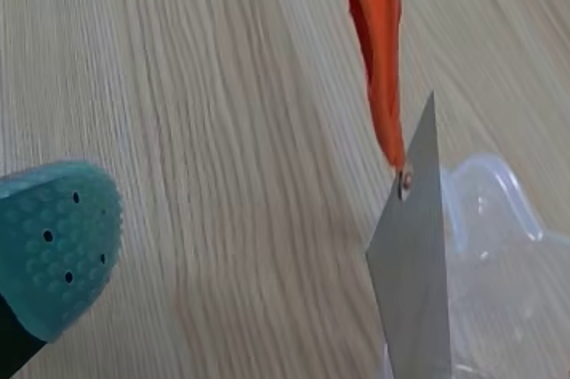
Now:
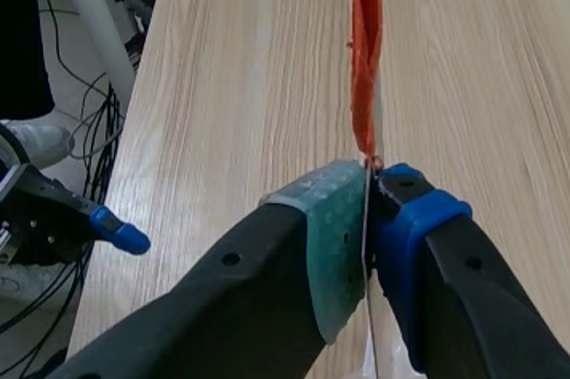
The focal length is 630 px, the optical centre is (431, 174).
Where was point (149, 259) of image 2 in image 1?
out of view
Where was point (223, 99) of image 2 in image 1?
out of view
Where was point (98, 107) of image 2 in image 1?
out of view
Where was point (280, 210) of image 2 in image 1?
on the gripper
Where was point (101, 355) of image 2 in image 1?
on the gripper
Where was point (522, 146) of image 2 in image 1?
out of view
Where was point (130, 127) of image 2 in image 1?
out of view
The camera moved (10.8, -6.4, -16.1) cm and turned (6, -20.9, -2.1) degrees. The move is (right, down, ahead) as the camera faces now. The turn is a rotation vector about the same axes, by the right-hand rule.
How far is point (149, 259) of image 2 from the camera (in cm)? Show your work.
In image 1: out of view, so can't triangulate
Depth ≈ 46.6 cm
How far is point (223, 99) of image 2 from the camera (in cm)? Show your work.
In image 1: out of view, so can't triangulate
Depth ≈ 57.7 cm
